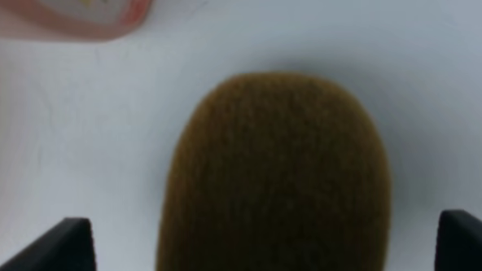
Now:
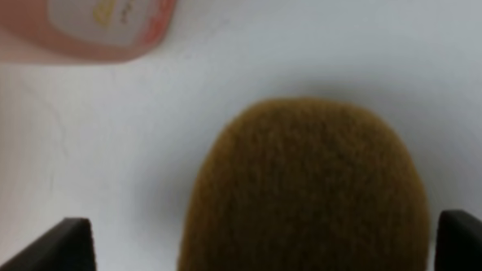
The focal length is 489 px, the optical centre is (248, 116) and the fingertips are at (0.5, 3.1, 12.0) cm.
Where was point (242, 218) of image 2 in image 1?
[217, 181]
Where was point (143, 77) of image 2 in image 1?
[126, 56]
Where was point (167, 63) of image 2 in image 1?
[148, 43]
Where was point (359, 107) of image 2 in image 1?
[328, 80]
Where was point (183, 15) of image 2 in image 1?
out of view
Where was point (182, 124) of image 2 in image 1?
[164, 102]
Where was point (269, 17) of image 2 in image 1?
out of view
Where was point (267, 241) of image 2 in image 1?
[239, 198]
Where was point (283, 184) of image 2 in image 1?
[253, 147]
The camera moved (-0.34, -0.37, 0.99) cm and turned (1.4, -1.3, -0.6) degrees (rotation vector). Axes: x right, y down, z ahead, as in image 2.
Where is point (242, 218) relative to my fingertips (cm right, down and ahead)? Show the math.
In image 1: (217, 181)
Lens distortion: small
Without the rotation = (217, 181) rotated by (-1.4, 1.3, 0.6) degrees = (227, 193)
Shift in y = 193 − 218 = -25 px
Pixels from centre = 193 − 116 = 77 px
Depth = (focal length × move down − pixels from centre × move ahead) / shift = (489 × (-0.37) − 77 × 0.99) / (-25) = (-180.93 − 76.23) / (-25) = -257.16 / (-25) = 10.3 cm
Right of the camera = (x − centre x) × depth / focal length = (242 − 248) × 10.3 / 489 = -0.1 cm
Down from the camera = (y − centre y) × depth / focal length = (218 − 116) × 10.3 / 489 = 2.1 cm
Offset = (right, down, depth) − fingertips = (-0.1, 2.1, 10.3) − (0.5, 3.1, 12.0) = (-0.6, -1.0, -1.7) cm
Between the fingers? maybe
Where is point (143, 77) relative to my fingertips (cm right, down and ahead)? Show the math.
In image 1: (126, 56)
Lens distortion: small, but the parallax is too slight for a reliable depth
Depth by eye ≈ 14.9 cm
Right of the camera = (x − centre x) × depth / focal length = (143 − 248) × 14.9 / 489 = -3.2 cm
Down from the camera = (y − centre y) × depth / focal length = (77 − 116) × 14.9 / 489 = -1.2 cm
Offset = (right, down, depth) − fingertips = (-3.2, -1.2, 14.9) − (0.5, 3.1, 12.0) = (-3.7, -4.3, 2.9) cm
Between the fingers? no
